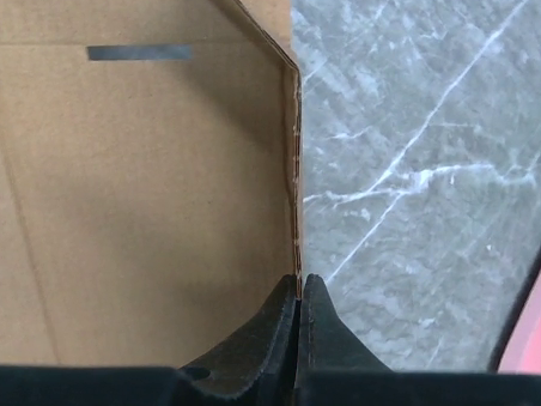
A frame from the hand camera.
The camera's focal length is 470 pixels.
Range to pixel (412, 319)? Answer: About 12.3 inches.
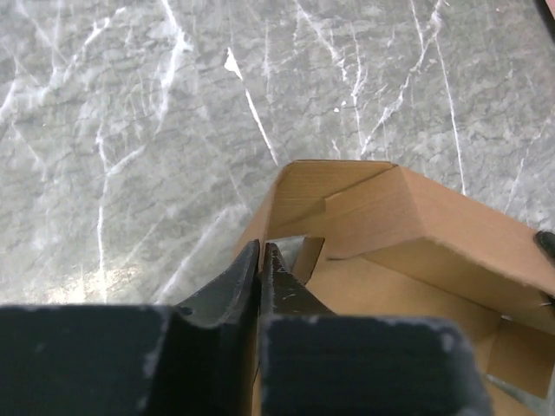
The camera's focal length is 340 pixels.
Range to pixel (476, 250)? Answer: About 5.5 inches.
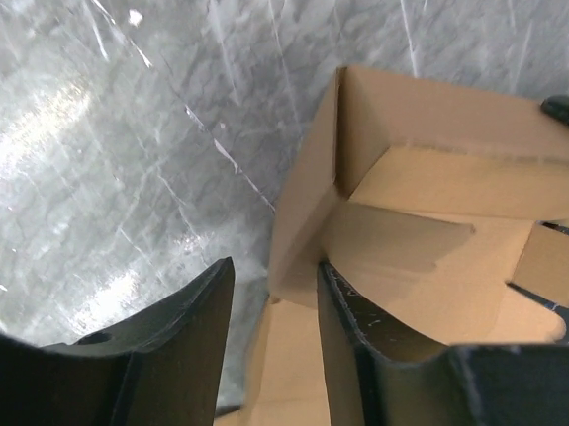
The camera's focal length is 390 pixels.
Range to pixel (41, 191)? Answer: About 7.2 inches.
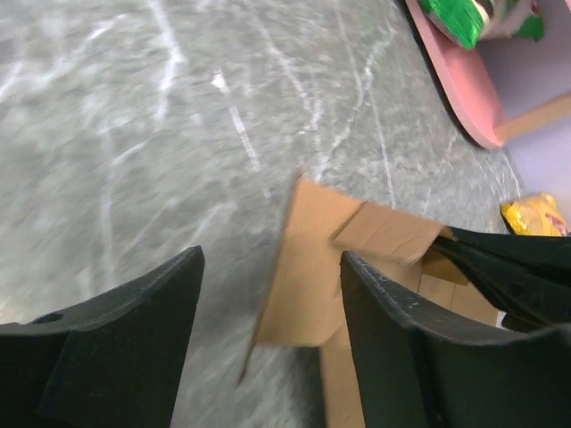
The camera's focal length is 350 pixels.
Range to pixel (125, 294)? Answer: About 3.7 inches.
